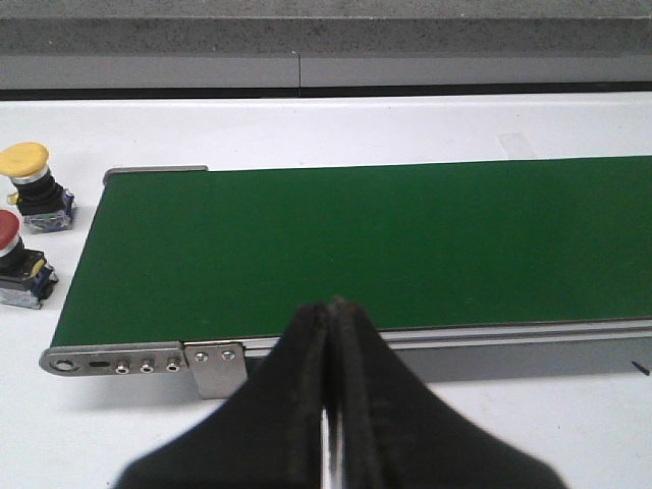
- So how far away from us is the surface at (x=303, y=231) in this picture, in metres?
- 0.354 metres.
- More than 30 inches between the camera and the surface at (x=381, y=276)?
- No.
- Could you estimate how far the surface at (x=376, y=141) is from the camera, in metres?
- 0.533 metres.
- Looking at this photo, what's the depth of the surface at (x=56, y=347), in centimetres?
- 28.6 centimetres.
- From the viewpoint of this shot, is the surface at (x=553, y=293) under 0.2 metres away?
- No.
